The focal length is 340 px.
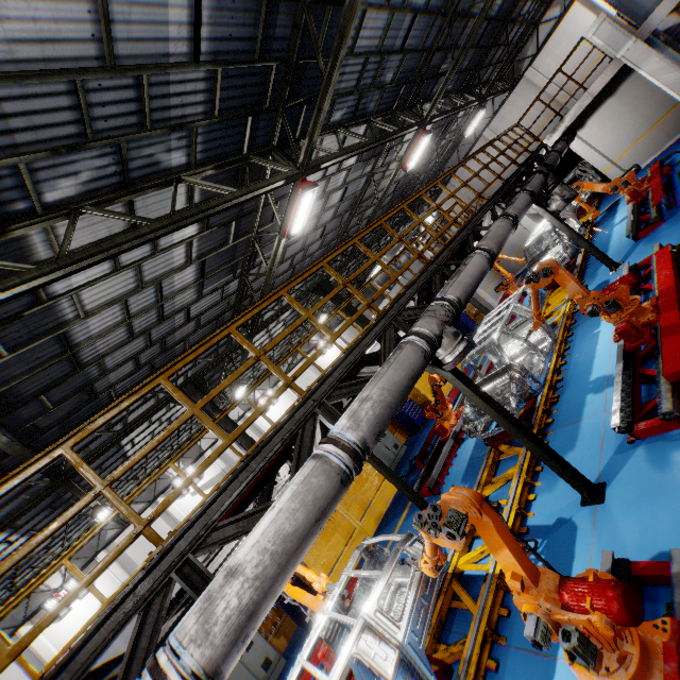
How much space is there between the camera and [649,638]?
299 cm

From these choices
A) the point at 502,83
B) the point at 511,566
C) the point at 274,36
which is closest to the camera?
the point at 511,566

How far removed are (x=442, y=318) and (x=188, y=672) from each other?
14.6 feet

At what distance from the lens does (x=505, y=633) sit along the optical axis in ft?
15.4

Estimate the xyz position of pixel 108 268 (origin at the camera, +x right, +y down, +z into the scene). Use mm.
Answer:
(-4843, -1503, 7125)

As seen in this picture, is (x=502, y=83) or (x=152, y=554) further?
(x=502, y=83)

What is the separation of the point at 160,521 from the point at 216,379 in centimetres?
1139

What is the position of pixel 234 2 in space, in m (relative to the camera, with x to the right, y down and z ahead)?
(-1.68, -5.35, 5.39)

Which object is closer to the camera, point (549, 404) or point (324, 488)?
point (324, 488)

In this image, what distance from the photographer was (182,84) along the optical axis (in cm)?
564

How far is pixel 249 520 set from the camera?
128 inches

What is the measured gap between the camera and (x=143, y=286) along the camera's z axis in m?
8.30

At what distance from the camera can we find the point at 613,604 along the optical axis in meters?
2.70

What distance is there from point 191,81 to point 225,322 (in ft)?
30.9

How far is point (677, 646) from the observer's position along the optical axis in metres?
2.73

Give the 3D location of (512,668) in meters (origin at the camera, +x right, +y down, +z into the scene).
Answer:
(2.17, 4.13, 4.27)

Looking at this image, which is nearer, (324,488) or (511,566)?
(324,488)

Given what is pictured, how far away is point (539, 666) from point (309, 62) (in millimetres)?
11142

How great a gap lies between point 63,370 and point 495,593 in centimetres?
1004

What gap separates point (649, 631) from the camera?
301 cm

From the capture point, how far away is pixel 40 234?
550 cm

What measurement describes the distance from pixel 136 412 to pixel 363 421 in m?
12.9

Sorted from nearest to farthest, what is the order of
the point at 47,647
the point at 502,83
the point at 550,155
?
1. the point at 550,155
2. the point at 47,647
3. the point at 502,83
